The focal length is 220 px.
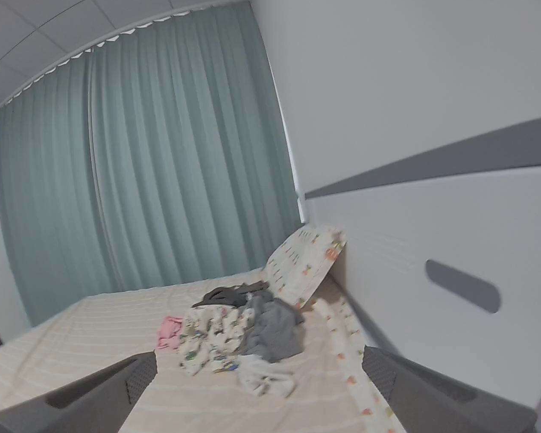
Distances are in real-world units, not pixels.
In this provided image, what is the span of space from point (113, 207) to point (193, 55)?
1.468 meters

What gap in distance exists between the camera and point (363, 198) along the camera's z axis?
60.3cm

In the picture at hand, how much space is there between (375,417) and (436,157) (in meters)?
0.463

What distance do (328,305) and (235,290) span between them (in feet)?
1.157

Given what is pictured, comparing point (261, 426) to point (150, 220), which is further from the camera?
point (150, 220)

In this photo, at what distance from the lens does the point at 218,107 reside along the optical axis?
168.9 centimetres

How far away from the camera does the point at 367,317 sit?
2.071 ft

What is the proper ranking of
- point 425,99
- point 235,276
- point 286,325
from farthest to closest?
point 235,276 → point 286,325 → point 425,99

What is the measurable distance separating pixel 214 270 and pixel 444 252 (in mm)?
1672

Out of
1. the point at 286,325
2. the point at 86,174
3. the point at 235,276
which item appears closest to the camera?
the point at 286,325

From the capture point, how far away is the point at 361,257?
65.9cm

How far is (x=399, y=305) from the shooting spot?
0.454 meters

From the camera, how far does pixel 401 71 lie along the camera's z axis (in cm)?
33.0

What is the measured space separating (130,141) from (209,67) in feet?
2.966

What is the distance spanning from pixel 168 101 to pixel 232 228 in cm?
119.6

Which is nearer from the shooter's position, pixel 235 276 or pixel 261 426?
pixel 261 426

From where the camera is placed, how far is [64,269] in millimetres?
1600

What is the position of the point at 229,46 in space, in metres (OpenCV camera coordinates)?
(-0.319, -1.468, 1.651)

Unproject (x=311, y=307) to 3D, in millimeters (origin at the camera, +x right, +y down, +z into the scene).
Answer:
(154, 334, 769)

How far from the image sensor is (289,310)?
641 mm

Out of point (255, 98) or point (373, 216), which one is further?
point (255, 98)

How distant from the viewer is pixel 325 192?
0.976 metres

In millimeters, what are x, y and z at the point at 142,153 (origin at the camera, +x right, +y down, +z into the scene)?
(-1037, -538, 1627)
